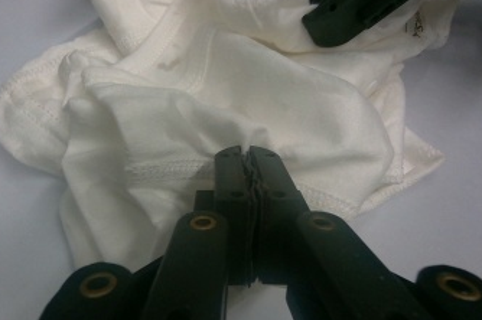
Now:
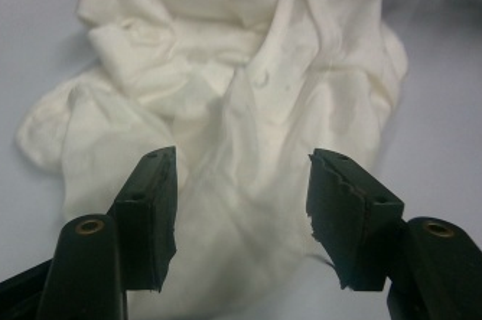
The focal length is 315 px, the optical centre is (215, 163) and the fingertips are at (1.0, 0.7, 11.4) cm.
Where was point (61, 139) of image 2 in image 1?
[49, 124]
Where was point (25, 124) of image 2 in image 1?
[0, 101]
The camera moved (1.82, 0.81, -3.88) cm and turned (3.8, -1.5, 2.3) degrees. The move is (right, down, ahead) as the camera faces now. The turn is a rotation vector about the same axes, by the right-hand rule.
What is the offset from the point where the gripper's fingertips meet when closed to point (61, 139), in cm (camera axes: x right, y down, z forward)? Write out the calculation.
Same point in image 1: (49, 124)
Lens distortion: small
Without the rotation = (49, 124) rotated by (-3.8, 1.5, -2.3) degrees = (59, 152)
Shift in y = 152 − 139 = 13 px
Pixels from centre = 152 − 163 = -11 px
Depth = (focal length × move down − pixels from centre × move ahead) / shift = (315 × 0.81 − (-11) × (-3.88)) / 13 = (255.15 − 42.68) / 13 = 212.47 / 13 = 16.3 cm
Right of the camera = (x − centre x) × depth / focal length = (61 − 215) × 16.3 / 315 = -8.0 cm
Down from the camera = (y − centre y) × depth / focal length = (139 − 163) × 16.3 / 315 = -1.2 cm
Offset = (right, down, depth) − fingertips = (-8.0, -1.2, 16.3) − (1.0, 0.7, 11.4) = (-9.0, -1.9, 4.9) cm
Between the fingers? no
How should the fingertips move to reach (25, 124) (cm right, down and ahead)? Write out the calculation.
Same point in image 1: (0, 101)
Lens distortion: small
Without the rotation = (0, 101) rotated by (-3.8, 1.5, -2.3) degrees = (12, 132)
Shift in x = 12 − 25 = -13 px
Pixels from centre = 12 − 215 = -203 px
Depth = (focal length × move right − pixels from centre × move ahead) / shift = (315 × 1.82 − (-203) × (-3.88)) / (-13) = (573.3 − 787.64) / (-13) = -214.34 / (-13) = 16.5 cm
Right of the camera ≈ -10.1 cm
Down from the camera ≈ -2.0 cm
Offset = (right, down, depth) − fingertips = (-10.1, -2.0, 16.5) − (1.0, 0.7, 11.4) = (-11.1, -2.7, 5.1) cm
Between the fingers? no
